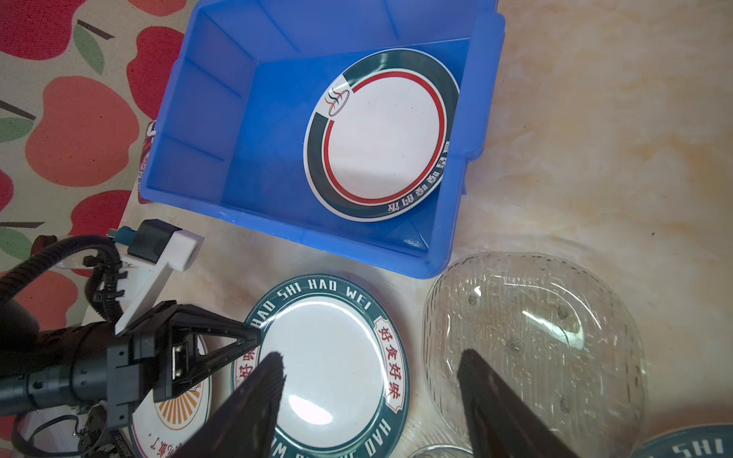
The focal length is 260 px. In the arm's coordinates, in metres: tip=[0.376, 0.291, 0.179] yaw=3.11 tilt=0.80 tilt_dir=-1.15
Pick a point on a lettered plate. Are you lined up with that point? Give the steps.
Lettered plate: at (329, 337)
Where the gripper would land if it went straight down: (438, 315)
Error right in the image ≈ -0.114 m
Error up in the image ≈ -0.025 m
Image right, in the arm's axes = (cos(yaw), sin(yaw)) = (cos(3.11), sin(3.11)) = (-1.000, 0.032)
Image up, in the arm's axes = (-sin(yaw), cos(yaw)) = (-0.032, -1.000)
Move = error right × image right + error up × image up = -0.114 × (-1.000, 0.032) + (-0.025) × (-0.032, -1.000) = (0.115, 0.021) m
Goal = tip + move = (0.376, 0.291) + (0.115, 0.021) = (0.491, 0.312) m
Length of the move = √(0.115² + 0.021²) = 0.117 m
Lined up (within 0.02 m)? 0.117 ≥ 0.02, so no
